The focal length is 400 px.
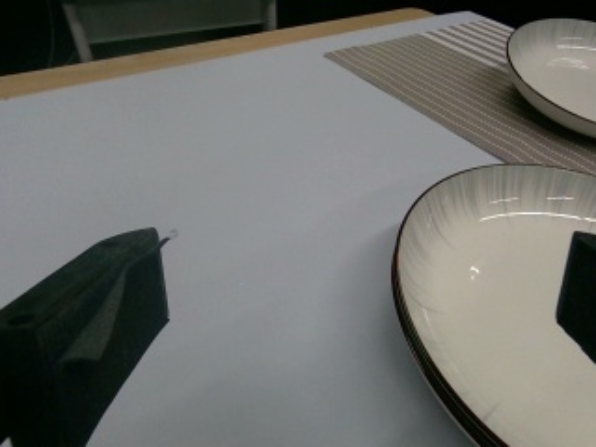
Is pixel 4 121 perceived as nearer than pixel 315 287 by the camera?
No

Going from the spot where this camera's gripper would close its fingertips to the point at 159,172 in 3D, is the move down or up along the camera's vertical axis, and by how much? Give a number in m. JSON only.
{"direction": "up", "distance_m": 0.041}

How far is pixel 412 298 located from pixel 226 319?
3.54 inches

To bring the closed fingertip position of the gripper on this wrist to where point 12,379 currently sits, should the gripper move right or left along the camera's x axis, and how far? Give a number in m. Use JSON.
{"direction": "left", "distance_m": 0.056}

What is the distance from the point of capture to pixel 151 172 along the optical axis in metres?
0.28

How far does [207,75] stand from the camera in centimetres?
39.0

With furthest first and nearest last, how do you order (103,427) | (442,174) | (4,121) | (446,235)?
(4,121) > (442,174) > (446,235) > (103,427)

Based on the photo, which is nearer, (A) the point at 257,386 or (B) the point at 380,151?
(A) the point at 257,386

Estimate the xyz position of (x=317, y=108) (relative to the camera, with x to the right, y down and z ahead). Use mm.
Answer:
(18, -101, 354)

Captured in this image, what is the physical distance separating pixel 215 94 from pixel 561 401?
334mm

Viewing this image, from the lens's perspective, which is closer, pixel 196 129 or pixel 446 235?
pixel 446 235

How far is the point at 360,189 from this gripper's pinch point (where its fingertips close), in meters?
0.17

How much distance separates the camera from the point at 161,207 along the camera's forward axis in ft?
0.84

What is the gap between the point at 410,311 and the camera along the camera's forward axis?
16.2 centimetres

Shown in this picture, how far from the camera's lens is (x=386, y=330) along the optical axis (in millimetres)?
198

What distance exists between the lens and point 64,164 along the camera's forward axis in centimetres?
28.3

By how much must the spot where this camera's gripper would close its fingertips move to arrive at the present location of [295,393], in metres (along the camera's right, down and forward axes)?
(-0.018, 0.067, 0.062)

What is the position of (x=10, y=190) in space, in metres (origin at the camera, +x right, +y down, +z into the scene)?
(-0.180, -0.020, 0.261)

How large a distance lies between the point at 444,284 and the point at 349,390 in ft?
0.23

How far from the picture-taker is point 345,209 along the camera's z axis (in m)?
0.26

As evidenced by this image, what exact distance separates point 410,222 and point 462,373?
7.2 cm

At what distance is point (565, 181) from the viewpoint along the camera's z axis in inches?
8.82

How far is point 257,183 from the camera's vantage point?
276mm

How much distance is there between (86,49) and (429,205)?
158.3 cm

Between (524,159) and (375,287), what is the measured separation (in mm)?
185

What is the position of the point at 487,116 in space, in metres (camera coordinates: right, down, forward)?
(0.172, -0.097, 0.355)

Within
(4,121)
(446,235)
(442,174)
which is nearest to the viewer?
(446,235)
